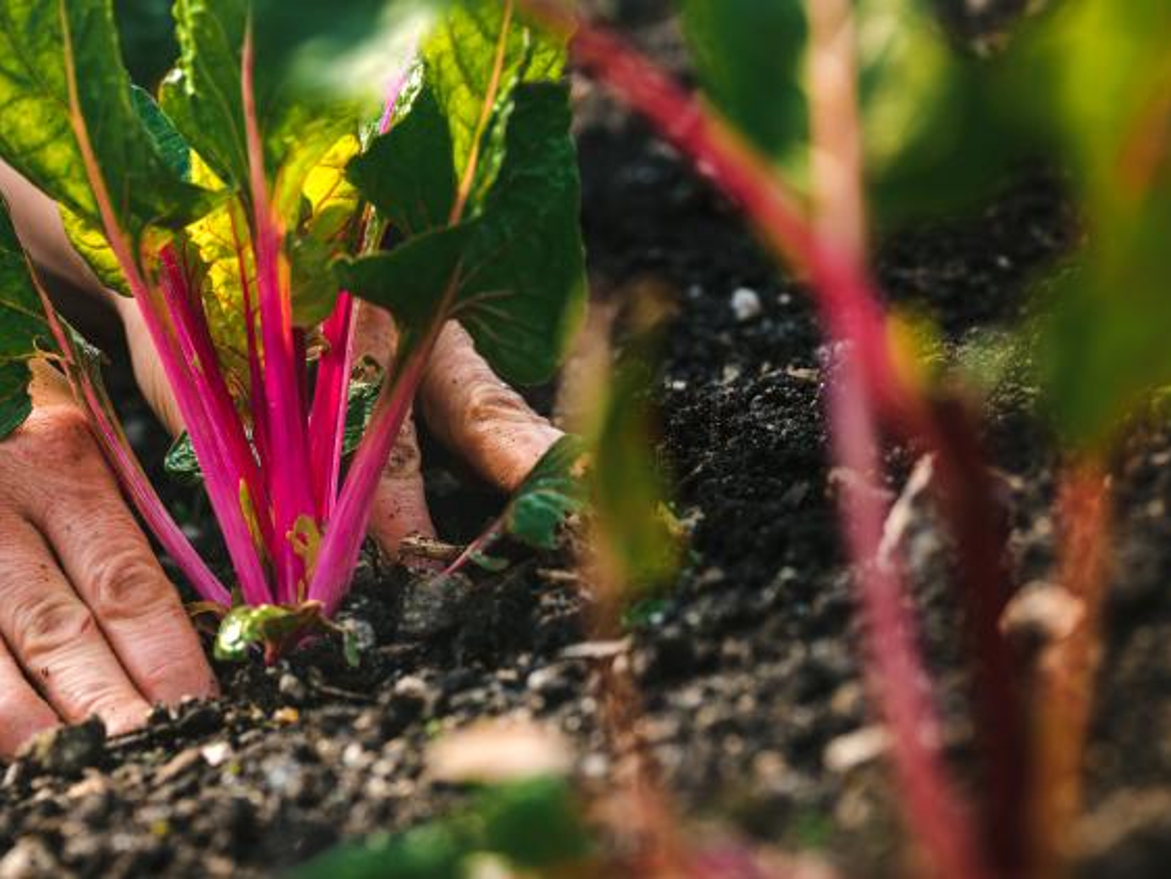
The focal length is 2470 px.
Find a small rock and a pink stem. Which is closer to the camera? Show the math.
Small rock: pixel (499, 752), depth ≈ 59.4 cm
Pink stem: pixel (278, 346), depth ≈ 79.2 cm
Comparison: 59.4 < 79.2
Answer: small rock
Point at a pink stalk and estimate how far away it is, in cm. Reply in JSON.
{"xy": [173, 369], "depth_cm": 79.7}
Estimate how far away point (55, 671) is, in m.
0.825
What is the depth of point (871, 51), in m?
0.582
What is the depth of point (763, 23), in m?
0.591
